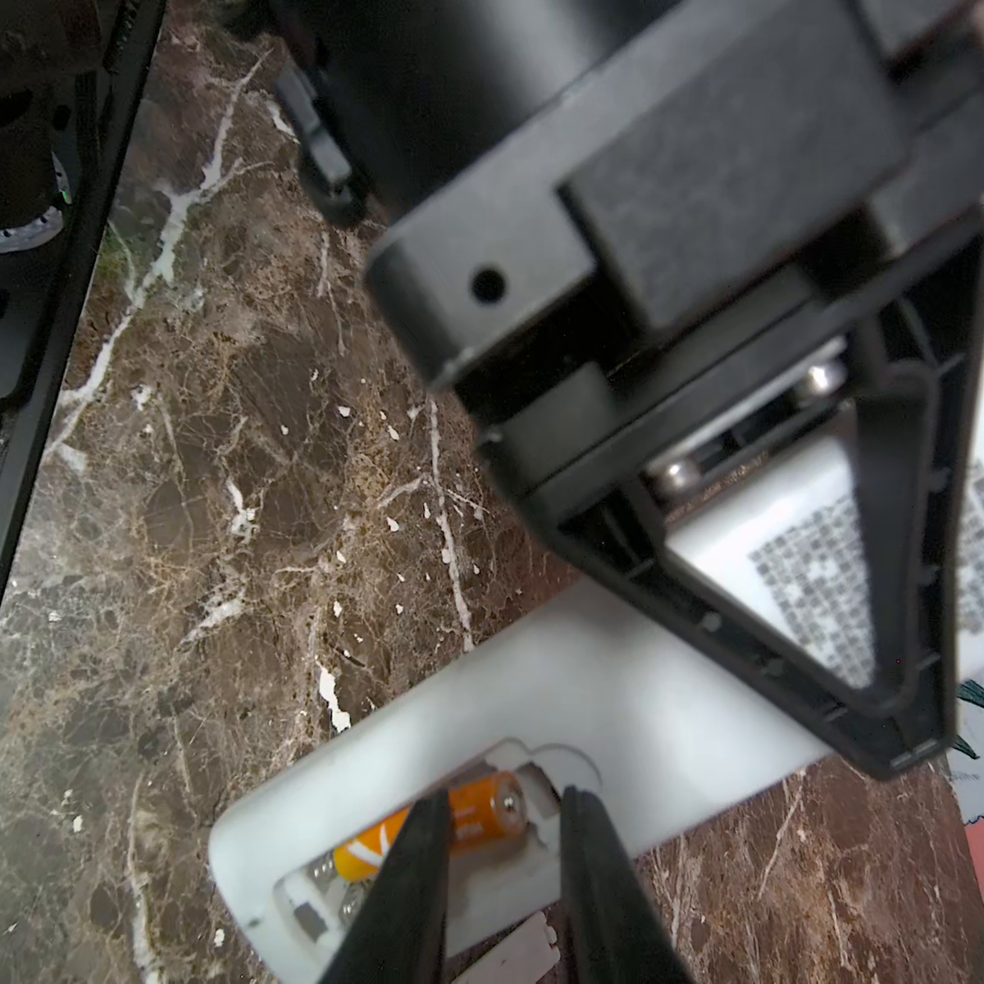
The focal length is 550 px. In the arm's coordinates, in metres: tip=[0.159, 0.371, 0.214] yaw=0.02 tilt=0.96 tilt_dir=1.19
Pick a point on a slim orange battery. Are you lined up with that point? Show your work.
Slim orange battery: at (489, 804)
Spot straight below the gripper: (476, 821)
Error right in the image ≈ 0.002 m
Error up in the image ≈ 0.003 m
Image right, in the arm's axes = (cos(yaw), sin(yaw)) = (cos(0.02), sin(0.02)) = (1.000, 0.020)
Image up, in the arm's axes = (-sin(yaw), cos(yaw)) = (-0.020, 1.000)
Move = error right × image right + error up × image up = 0.002 × (1.000, 0.020) + 0.003 × (-0.020, 1.000) = (0.002, 0.003) m
New position = tip + move = (0.159, 0.371) + (0.002, 0.003) = (0.161, 0.374) m
Distance to move = √(0.002² + 0.003²) = 0.004 m
Lined up (within 0.02 m)? 0.004 < 0.02, so yes
